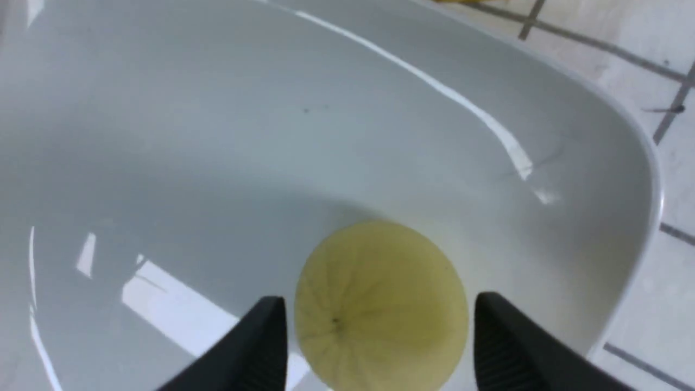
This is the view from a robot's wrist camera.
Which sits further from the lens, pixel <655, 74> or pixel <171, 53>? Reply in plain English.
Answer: Pixel <171, 53> is the more distant one.
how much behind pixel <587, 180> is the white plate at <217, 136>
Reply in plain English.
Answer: I'd say 2.0 inches.
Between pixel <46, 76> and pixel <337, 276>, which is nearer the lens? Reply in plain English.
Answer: Pixel <337, 276>.
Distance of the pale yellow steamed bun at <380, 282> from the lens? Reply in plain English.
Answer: I'd estimate 5.5 inches.
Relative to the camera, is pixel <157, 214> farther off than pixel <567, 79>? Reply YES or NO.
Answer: YES
